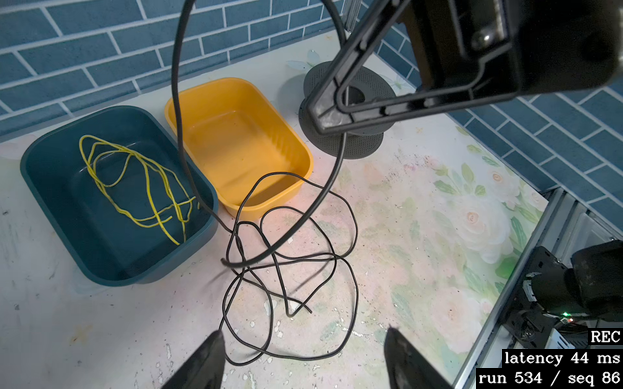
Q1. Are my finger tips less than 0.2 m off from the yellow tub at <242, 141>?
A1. nope

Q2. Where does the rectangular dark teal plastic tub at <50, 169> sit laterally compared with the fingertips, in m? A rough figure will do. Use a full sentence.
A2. I need to move sideways to line up with the rectangular dark teal plastic tub at <50, 169>, and the move is 0.35 m to the left.

